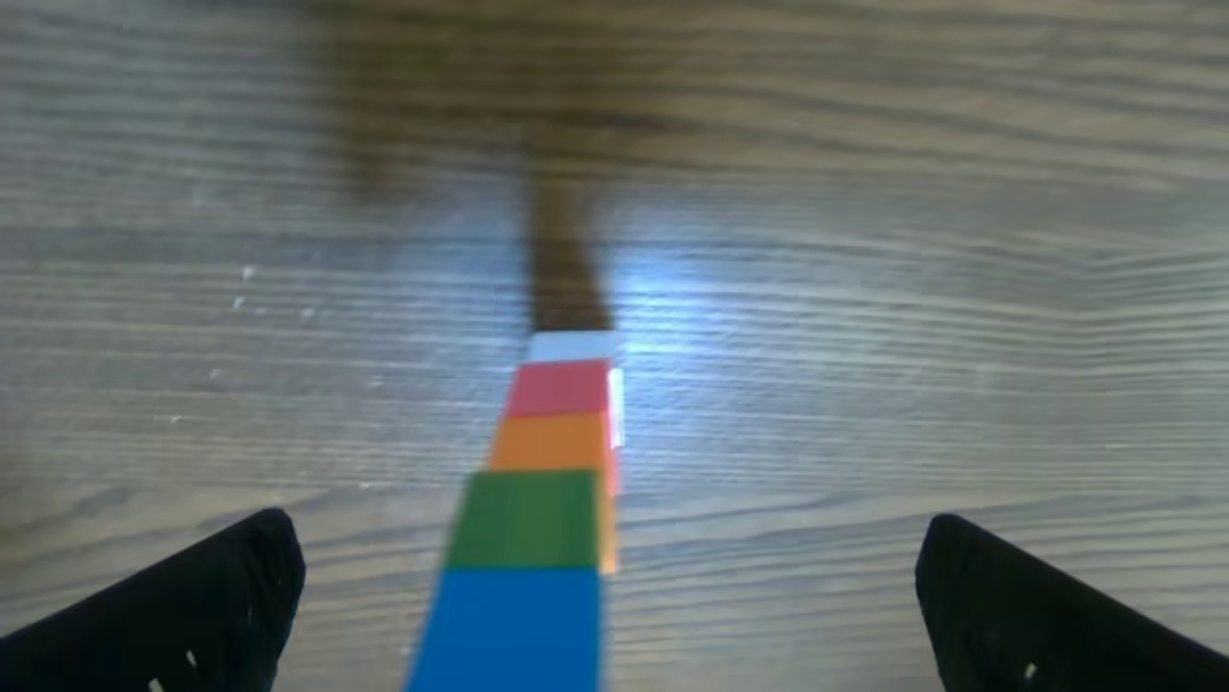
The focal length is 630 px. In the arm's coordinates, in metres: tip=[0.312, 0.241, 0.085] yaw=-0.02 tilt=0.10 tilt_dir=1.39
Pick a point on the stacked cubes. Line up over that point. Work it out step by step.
Stacked cubes: pixel (548, 510)
Going straight down, the gripper lands at: (613, 432)
Error right in the picture ≈ -0.012 m
Error up in the picture ≈ -0.003 m
Picture right, in the arm's axes = (cos(yaw), sin(yaw)) = (cos(-0.02), sin(-0.02)) = (1.000, -0.020)
Picture up, in the arm's axes = (-sin(yaw), cos(yaw)) = (0.020, 1.000)
Move = error right × picture right + error up × picture up = -0.012 × (1.000, -0.020) + (-0.003) × (0.020, 1.000) = (-0.012, -0.003) m
New position = tip + move = (0.312, 0.241) + (-0.012, -0.003) = (0.300, 0.238) m
Length of the move = √((-0.012)² + (-0.003)²) = 0.012 m
Lined up already (within 0.02 m)? 0.012 < 0.02, so yes
